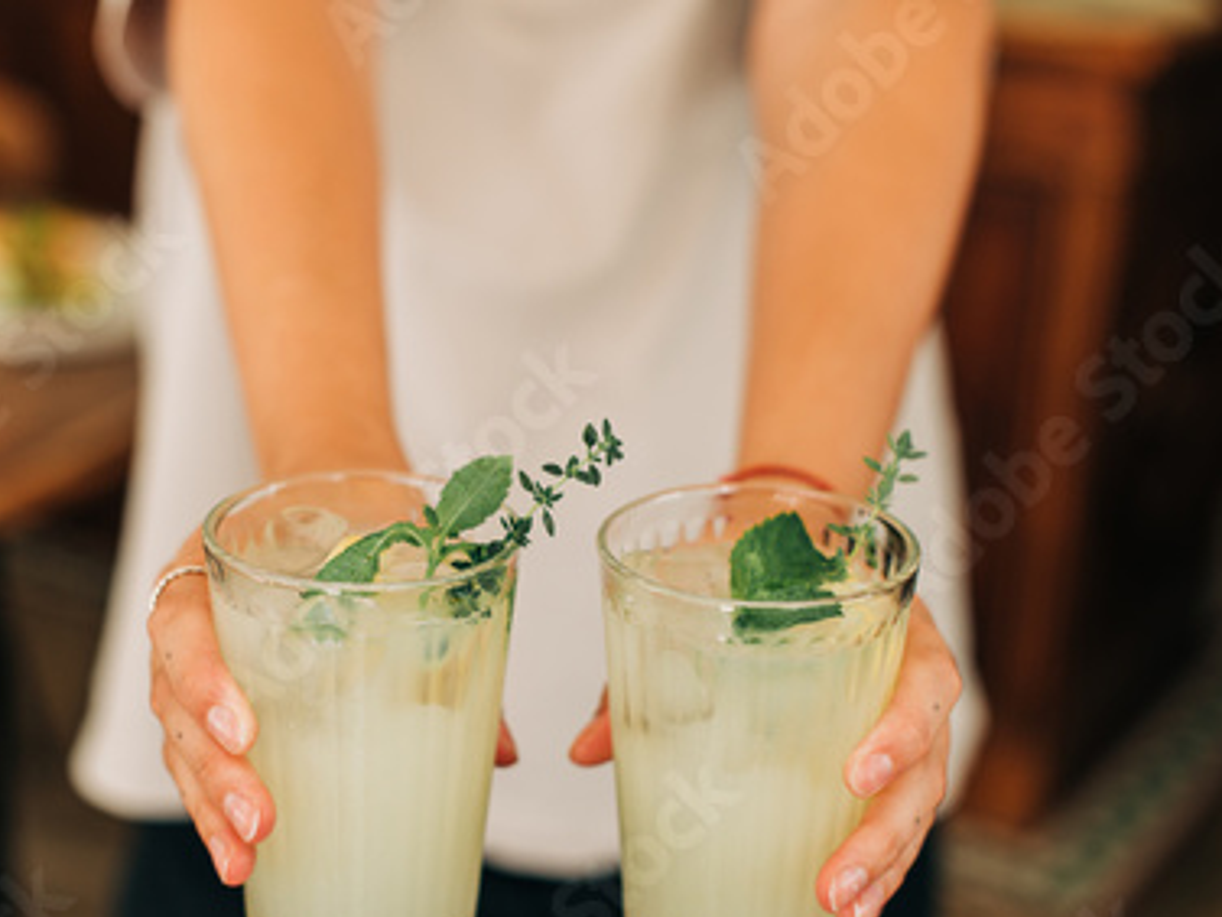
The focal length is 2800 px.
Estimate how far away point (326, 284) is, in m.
1.024
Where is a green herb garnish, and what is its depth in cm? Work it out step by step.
Location: (476, 512)
Opposite edges: (320, 580), (622, 447)
Apparent span = √((622 − 320)² + (580 − 447)²) = 330 px
Physical span ≈ 9.7 cm
Distance = focal length × physical span ÷ apparent span = 2800 × 9.7 ÷ 330 = 82.3 cm
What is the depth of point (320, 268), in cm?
102.8
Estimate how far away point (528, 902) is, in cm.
122.5
